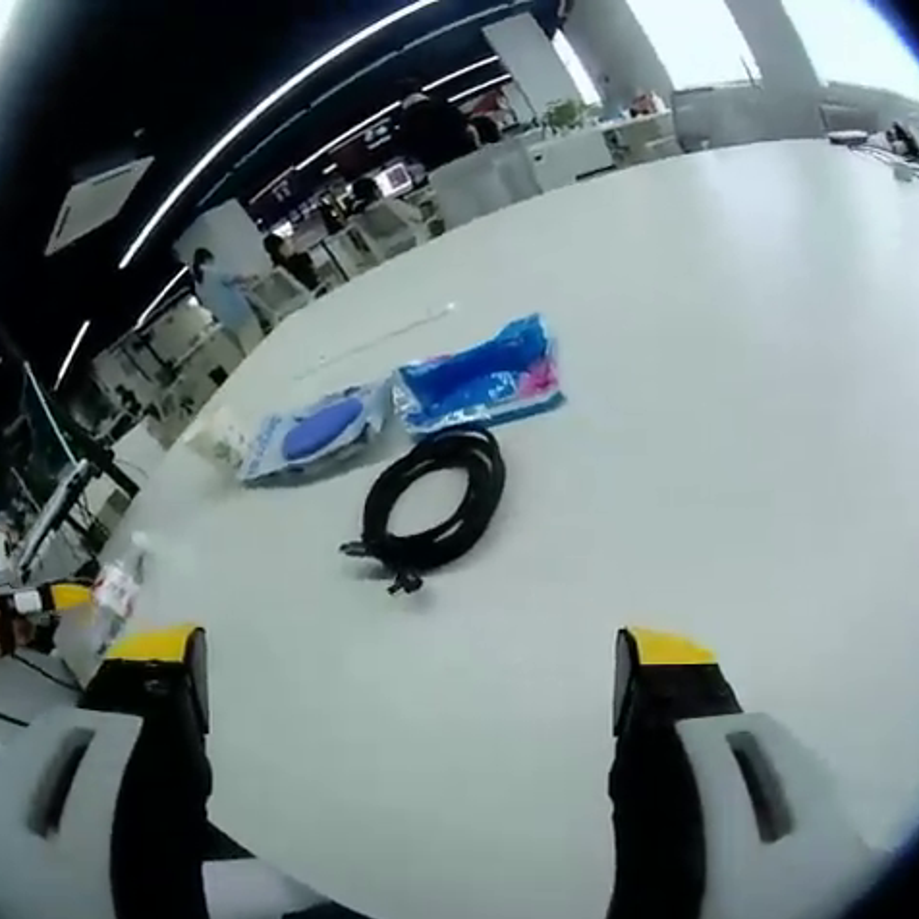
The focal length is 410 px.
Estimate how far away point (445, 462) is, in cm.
28.4
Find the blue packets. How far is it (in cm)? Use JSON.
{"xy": [481, 375], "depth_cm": 31.3}
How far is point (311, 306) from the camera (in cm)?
118.5
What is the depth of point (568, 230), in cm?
52.8
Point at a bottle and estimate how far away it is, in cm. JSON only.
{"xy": [116, 585], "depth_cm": 37.9}
